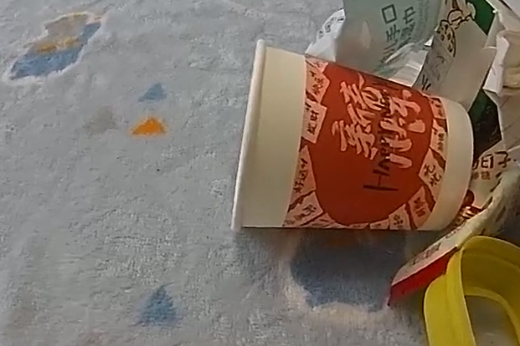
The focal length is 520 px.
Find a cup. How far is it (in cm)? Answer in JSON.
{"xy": [342, 146], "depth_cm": 16.3}
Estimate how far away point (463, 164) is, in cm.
17.1
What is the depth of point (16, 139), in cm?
24.0
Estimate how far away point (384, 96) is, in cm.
17.0
